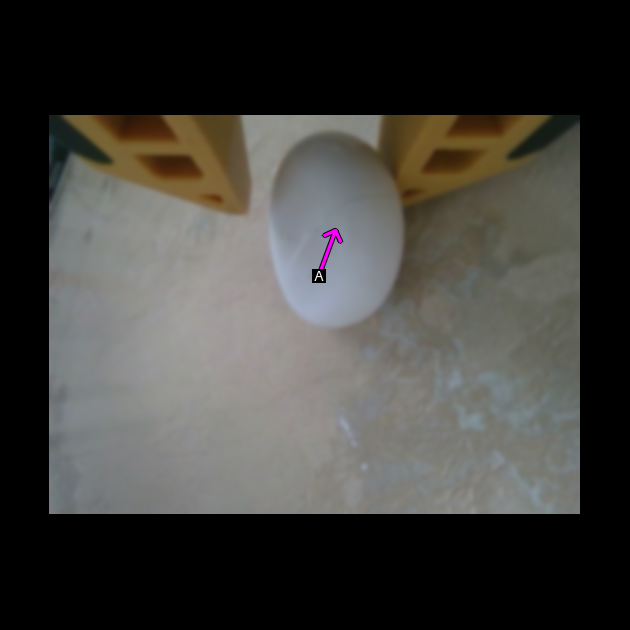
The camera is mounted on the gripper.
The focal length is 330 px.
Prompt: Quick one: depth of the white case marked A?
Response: 6.7 centimeters

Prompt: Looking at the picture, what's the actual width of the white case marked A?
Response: 3.2 centimeters

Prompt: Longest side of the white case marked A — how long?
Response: 4.5 centimeters

